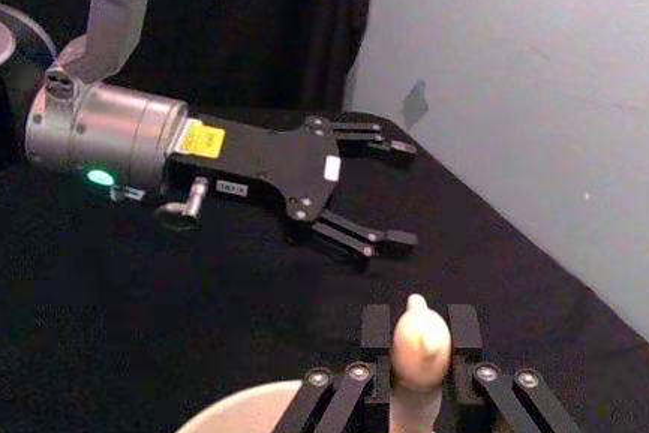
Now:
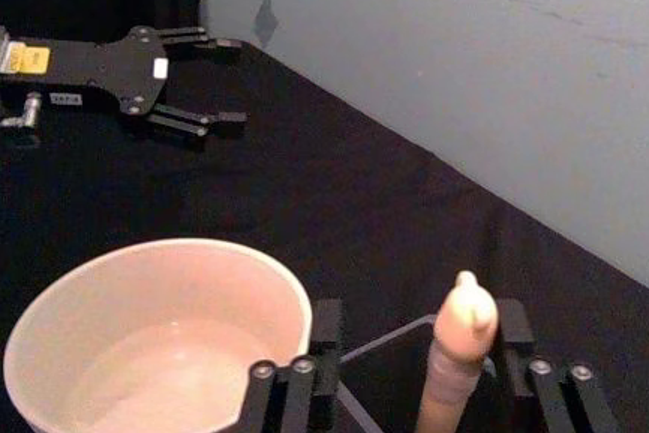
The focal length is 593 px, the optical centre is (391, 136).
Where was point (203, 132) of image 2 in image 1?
[369, 251]
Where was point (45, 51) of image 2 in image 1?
[220, 133]
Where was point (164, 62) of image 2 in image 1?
[336, 161]
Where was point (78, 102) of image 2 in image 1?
[243, 193]
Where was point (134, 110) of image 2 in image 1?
[300, 214]
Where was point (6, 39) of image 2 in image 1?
[185, 115]
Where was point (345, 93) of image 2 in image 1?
[492, 196]
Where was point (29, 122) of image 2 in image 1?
[192, 210]
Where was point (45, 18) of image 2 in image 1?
[205, 69]
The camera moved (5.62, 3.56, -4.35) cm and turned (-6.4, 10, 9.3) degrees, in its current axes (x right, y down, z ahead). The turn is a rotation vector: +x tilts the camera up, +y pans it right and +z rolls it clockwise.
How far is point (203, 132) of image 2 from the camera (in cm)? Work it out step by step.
In image 1: (369, 251)
Lens distortion: small
Without the rotation = (369, 251) rotated by (6.4, -10, -9.3) degrees = (279, 196)
Disparity in x = 279 - 203 = 76 px
Pixels from centre = 279 - 391 = -112 px
Depth = (focal length · move right - pixels from centre · move ahead) / disparity = (593 · 5.62 - (-112) · (-4.35)) / 76 = (3332.66 - 487.2) / 76 = 2845.46 / 76 = 37.4 cm
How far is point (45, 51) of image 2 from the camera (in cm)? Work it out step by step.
In image 1: (220, 133)
Lens distortion: small
Without the rotation = (220, 133) rotated by (6.4, -10, -9.3) degrees = (96, 103)
Disparity in y = 103 - 51 = 52 px
Pixels from centre = 103 - 136 = -33 px
Depth = (focal length · move down - pixels from centre · move ahead) / disparity = (593 · 3.56 - (-33) · (-4.35)) / 52 = (2111.08 - 143.55) / 52 = 1967.53 / 52 = 37.8 cm
